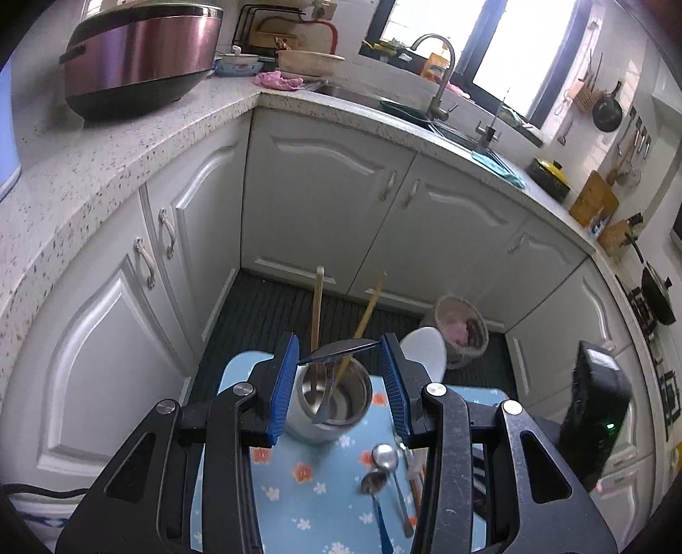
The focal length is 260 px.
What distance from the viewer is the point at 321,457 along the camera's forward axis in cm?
31.2

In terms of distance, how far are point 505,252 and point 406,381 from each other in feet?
3.178

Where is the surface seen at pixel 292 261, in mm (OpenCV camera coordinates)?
(-171, -65, 997)

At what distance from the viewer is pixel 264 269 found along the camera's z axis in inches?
40.70

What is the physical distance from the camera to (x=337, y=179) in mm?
719

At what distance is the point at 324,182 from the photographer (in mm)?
731

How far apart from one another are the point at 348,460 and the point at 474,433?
13.35 inches

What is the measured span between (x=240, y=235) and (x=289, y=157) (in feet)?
1.239

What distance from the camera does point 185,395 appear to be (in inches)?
24.43

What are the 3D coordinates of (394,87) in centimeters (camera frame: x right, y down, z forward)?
(25.1, -84.0, 91.2)

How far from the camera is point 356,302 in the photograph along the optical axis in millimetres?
1158

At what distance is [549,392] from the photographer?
801mm

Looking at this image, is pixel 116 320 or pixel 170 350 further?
pixel 170 350

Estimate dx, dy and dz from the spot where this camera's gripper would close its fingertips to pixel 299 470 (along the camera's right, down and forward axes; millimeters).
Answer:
(-52, 232, 162)

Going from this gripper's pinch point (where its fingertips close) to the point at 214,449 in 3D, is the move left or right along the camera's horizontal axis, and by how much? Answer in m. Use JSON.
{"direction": "left", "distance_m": 0.030}

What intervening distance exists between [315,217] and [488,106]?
3.507ft

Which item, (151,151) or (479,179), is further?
(479,179)

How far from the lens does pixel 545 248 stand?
0.784 metres

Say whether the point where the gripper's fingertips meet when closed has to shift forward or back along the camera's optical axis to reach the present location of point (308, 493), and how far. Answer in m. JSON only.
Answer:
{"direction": "forward", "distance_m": 0.141}

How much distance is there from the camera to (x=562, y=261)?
80.8 centimetres

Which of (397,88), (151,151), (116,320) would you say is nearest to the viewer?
(151,151)

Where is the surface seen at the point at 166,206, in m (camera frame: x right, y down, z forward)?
(-0.283, -0.119, 0.357)

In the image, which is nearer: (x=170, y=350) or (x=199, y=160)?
(x=199, y=160)

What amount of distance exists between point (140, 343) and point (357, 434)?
395mm

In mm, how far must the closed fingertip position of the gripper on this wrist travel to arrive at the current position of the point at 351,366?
172

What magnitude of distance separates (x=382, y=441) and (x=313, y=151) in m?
0.691

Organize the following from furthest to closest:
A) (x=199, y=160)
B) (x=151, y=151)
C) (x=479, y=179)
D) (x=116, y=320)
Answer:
(x=479, y=179) → (x=199, y=160) → (x=116, y=320) → (x=151, y=151)
